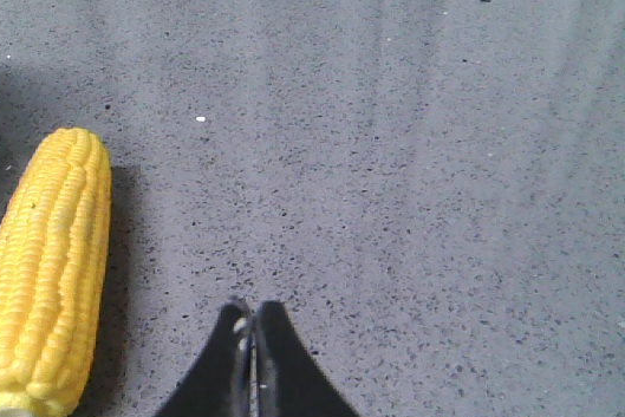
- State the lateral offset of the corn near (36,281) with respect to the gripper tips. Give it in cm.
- Best guess: 8.1 cm to the left.
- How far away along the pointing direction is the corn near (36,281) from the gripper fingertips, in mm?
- 97 mm more.
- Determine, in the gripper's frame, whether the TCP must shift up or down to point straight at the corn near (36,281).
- Move down.
